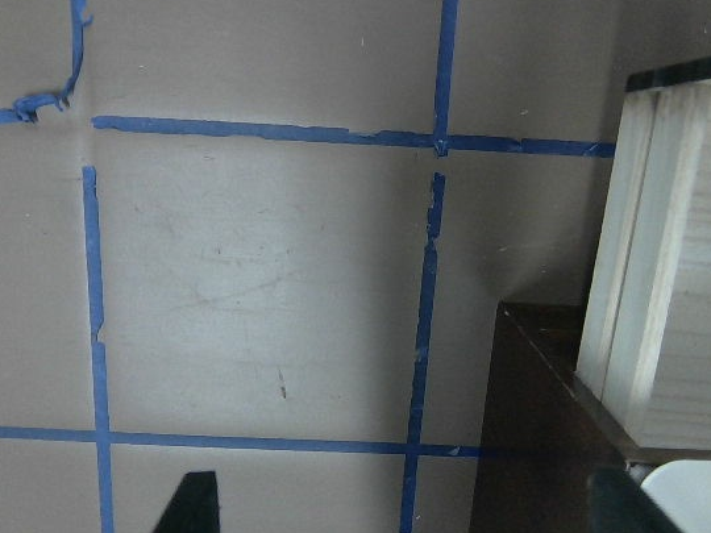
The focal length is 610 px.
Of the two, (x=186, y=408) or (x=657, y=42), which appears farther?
(x=186, y=408)

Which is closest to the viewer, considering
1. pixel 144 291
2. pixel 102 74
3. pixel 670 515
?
pixel 670 515

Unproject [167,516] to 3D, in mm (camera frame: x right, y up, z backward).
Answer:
(-38, -51, -123)

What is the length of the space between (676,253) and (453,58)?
0.200 meters

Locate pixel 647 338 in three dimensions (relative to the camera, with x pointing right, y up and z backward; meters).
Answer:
(0.134, -0.033, -0.281)

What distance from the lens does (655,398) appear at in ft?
1.077

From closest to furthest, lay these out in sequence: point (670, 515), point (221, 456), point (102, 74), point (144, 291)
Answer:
point (670, 515), point (102, 74), point (144, 291), point (221, 456)

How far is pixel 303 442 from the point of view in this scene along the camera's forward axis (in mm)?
474

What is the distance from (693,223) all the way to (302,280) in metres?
0.249

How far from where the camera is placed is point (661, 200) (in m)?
0.275

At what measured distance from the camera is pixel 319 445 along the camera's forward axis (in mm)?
475

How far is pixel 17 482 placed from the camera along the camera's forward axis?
47.8 centimetres

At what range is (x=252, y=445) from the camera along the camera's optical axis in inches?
18.66

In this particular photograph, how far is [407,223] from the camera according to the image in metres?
0.431

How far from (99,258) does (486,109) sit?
0.289m

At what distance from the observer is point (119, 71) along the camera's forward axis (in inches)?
15.79

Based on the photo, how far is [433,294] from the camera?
445 mm

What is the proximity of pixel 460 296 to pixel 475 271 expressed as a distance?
22 mm

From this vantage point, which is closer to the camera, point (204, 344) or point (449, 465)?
point (204, 344)

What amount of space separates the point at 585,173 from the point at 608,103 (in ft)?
0.158

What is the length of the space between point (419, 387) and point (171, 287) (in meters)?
0.198

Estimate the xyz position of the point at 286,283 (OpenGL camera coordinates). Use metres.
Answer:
(-0.050, -0.012, -0.441)
